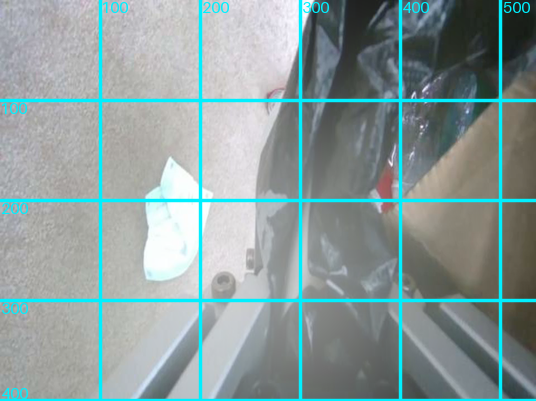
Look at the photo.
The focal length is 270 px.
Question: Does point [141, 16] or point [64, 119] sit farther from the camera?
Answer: point [141, 16]

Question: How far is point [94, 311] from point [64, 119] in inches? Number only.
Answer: 6.6

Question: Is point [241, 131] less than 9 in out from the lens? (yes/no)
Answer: no

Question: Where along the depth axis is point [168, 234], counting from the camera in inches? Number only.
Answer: 15.0

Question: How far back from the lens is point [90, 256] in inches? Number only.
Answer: 12.5

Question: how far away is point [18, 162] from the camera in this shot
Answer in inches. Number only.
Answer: 10.7

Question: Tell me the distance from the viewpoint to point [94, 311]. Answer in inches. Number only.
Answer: 12.6

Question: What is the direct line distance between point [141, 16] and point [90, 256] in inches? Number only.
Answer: 9.8

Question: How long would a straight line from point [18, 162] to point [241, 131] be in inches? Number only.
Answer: 12.9

